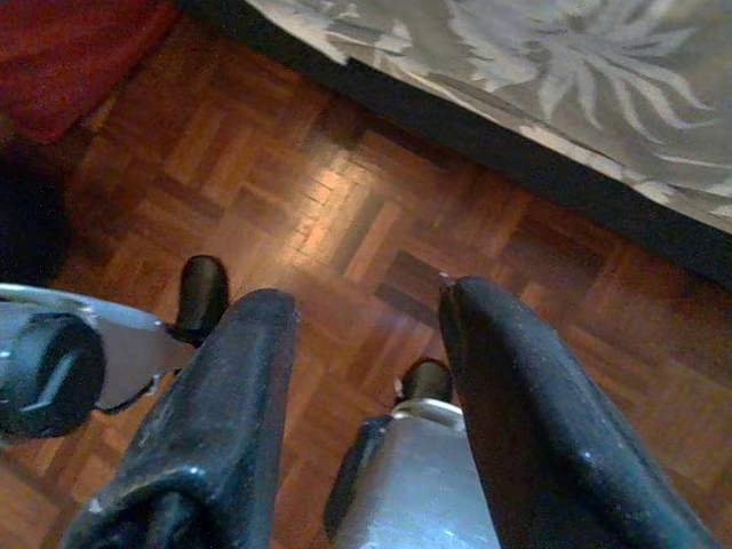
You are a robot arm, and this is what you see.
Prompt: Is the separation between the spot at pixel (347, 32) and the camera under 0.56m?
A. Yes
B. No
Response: A.

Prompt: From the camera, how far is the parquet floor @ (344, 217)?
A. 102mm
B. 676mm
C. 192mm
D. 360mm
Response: B.

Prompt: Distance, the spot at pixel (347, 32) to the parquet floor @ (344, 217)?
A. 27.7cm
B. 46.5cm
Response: A.

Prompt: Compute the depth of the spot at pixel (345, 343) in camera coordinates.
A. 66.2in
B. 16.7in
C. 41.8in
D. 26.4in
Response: D.

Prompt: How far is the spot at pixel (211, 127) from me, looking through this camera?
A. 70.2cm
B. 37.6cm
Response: A.

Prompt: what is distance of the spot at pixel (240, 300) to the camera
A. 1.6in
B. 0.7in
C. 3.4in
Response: C.

